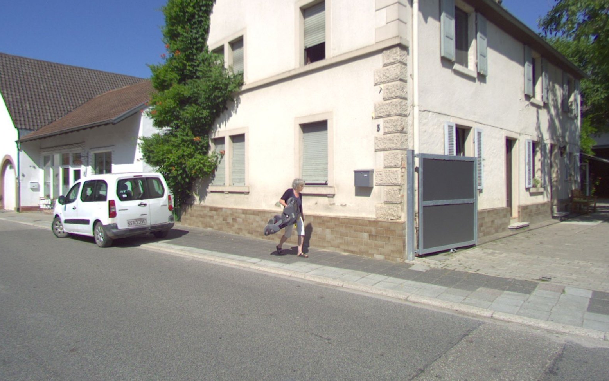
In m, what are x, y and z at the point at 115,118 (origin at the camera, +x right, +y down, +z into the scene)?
(-7.45, -2.78, 14.97)

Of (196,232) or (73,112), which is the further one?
(73,112)

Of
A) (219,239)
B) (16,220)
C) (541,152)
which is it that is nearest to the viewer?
(219,239)

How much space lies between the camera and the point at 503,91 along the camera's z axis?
10.6 m

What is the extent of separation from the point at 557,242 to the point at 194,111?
9874 millimetres

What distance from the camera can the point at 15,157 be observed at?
2133cm

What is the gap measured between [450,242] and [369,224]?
5.27 ft

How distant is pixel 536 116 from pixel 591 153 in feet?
30.8

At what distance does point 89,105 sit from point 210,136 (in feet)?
51.2

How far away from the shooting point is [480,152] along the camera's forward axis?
9.48 m

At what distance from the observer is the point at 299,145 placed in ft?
29.5

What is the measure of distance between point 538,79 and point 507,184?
4.62 meters

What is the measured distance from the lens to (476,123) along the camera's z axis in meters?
9.47

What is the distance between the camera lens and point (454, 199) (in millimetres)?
7735

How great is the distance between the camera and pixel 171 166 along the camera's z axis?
1200cm

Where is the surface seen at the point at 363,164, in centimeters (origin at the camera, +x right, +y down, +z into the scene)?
(116, -51, 773)

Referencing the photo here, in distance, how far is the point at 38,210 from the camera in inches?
857

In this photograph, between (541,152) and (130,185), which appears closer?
(130,185)

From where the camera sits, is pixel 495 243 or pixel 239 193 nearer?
pixel 495 243

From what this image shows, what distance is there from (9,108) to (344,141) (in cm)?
2269

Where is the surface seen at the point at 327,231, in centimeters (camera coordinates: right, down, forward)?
(47, 84, 834)

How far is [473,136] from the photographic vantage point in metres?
9.36

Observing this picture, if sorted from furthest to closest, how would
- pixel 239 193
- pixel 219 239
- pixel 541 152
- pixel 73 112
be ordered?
pixel 73 112, pixel 541 152, pixel 239 193, pixel 219 239
